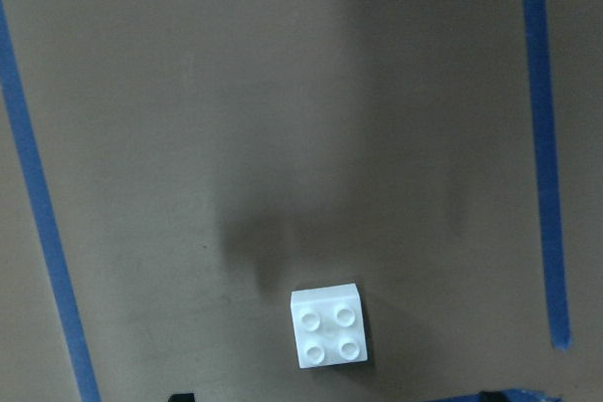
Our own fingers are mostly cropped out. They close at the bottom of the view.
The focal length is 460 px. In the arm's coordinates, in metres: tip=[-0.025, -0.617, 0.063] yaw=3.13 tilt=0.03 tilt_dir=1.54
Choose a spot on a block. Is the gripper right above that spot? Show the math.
Block: at (327, 320)
Where the gripper would land: (331, 344)
Error right in the picture ≈ -0.002 m
Error up in the picture ≈ 0.011 m
Picture right, in the arm's axes = (cos(yaw), sin(yaw)) = (cos(3.13), sin(3.13)) = (-1.000, 0.012)
Picture up, in the arm's axes = (-sin(yaw), cos(yaw)) = (-0.012, -1.000)
Move = error right * picture right + error up * picture up = -0.002 * (-1.000, 0.012) + 0.011 * (-0.012, -1.000) = (0.002, -0.011) m
Target = tip + move = (-0.025, -0.617) + (0.002, -0.011) = (-0.023, -0.628) m
Length of the move = sqrt(0.002^2 + (-0.011)^2) = 0.011 m
Lined up (within 0.02 m)? 0.011 < 0.02, so yes
